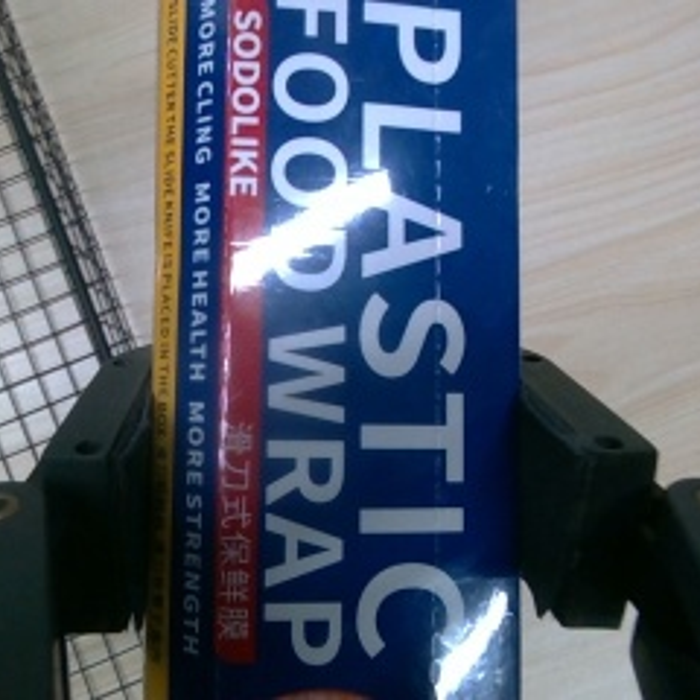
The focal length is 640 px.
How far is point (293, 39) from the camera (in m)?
0.085
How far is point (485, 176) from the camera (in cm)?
8.6
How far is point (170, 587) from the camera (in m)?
0.080
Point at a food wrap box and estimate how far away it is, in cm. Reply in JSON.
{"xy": [333, 336], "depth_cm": 8.3}
